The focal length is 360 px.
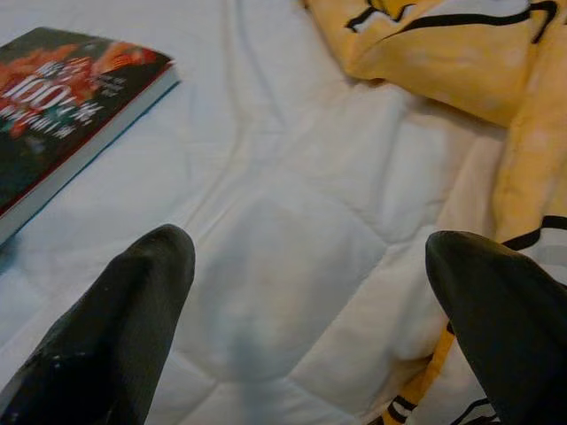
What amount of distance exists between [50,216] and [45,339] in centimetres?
16.3

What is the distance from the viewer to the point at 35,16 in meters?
0.326

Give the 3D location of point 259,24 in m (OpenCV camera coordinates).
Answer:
(-0.021, -0.156, 0.296)

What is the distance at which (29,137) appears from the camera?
21.4 cm

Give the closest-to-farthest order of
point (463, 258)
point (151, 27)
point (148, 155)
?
point (463, 258), point (148, 155), point (151, 27)

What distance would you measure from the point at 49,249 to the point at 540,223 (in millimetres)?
245

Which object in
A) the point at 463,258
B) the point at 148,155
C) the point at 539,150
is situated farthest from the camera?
the point at 148,155

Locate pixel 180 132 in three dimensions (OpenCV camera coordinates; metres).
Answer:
(-0.065, -0.050, 0.226)

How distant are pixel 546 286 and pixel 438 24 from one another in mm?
184

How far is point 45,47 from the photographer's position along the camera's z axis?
27.5 cm

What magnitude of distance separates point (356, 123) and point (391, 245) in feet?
0.257

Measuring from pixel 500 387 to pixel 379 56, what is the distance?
195mm

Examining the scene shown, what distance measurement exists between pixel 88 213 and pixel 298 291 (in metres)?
0.122

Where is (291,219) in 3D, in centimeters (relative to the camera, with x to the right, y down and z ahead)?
(0.4, 0.4, 18.7)

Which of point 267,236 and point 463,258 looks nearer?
point 463,258

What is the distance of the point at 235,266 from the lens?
17.8cm

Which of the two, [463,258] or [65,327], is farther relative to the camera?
[463,258]

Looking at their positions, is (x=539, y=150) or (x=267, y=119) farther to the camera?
(x=267, y=119)

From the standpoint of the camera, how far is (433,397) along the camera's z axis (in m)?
0.189

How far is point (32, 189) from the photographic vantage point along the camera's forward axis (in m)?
0.192

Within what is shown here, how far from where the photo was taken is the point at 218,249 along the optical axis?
0.180 m

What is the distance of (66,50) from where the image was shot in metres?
0.269

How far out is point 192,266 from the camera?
4.19 inches
